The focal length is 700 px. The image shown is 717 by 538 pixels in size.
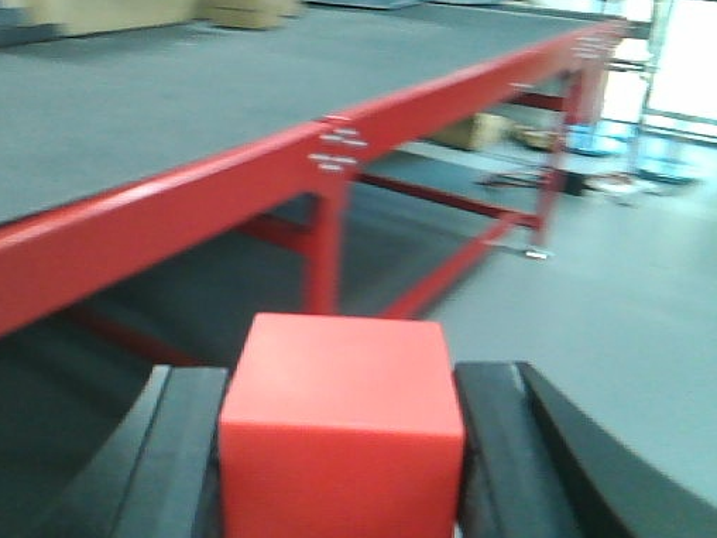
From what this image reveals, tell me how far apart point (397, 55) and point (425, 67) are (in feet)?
0.43

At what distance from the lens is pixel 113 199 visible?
0.79m

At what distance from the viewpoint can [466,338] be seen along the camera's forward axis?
200.9 cm

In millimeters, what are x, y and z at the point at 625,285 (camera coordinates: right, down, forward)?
(870, 52, 2320)

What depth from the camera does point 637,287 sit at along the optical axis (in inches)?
91.11

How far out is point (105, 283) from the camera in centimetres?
77.3

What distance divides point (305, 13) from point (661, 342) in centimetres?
147.3

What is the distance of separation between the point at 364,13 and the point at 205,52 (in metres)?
0.88

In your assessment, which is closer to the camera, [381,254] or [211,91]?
[211,91]

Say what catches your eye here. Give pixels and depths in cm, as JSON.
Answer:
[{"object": "grey-topped red-rimmed table", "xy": [136, 209], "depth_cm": 81.0}, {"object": "small bright red matte cube", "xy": [340, 462], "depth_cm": 10.2}]

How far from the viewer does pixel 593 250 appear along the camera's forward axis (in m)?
2.54

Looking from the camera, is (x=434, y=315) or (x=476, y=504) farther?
(x=434, y=315)

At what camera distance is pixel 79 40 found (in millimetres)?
1613

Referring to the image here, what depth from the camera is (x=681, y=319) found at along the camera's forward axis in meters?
2.15

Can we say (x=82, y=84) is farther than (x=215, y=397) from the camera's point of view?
Yes

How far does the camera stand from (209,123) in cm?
105.8

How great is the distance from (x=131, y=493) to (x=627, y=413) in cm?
183.5

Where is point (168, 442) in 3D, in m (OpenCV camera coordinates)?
(-0.026, 0.024, 0.097)
